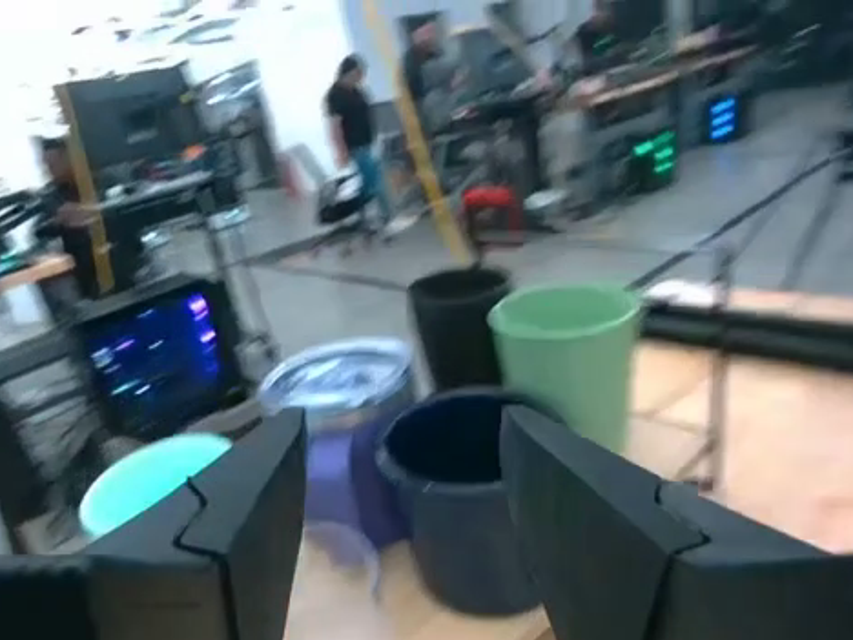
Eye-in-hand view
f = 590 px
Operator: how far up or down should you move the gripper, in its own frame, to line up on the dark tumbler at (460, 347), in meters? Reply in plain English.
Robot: The up/down move of the end effector in its own frame that lines it up with the dark tumbler at (460, 347) is 0.089 meters down.
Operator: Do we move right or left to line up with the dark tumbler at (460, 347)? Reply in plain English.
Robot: The lateral correction needed for the dark tumbler at (460, 347) is to the right.
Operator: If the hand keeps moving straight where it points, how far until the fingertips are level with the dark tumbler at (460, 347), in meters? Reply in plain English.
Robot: The forward distance from the fingertips along the tool axis to the dark tumbler at (460, 347) is 0.276 meters.
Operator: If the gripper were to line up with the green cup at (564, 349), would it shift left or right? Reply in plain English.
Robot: In this image, the green cup at (564, 349) sits on the gripper's right.
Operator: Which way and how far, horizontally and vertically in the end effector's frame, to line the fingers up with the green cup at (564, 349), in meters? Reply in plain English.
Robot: In the gripper's frame, pointing the fingers straight at the green cup at (564, 349) calls for a shift of 0.106 meters right and 0.063 meters down.
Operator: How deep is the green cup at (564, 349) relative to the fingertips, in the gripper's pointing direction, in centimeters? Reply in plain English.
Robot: The along-axis distance from the fingertips to the green cup at (564, 349) works out to 20.7 centimeters.
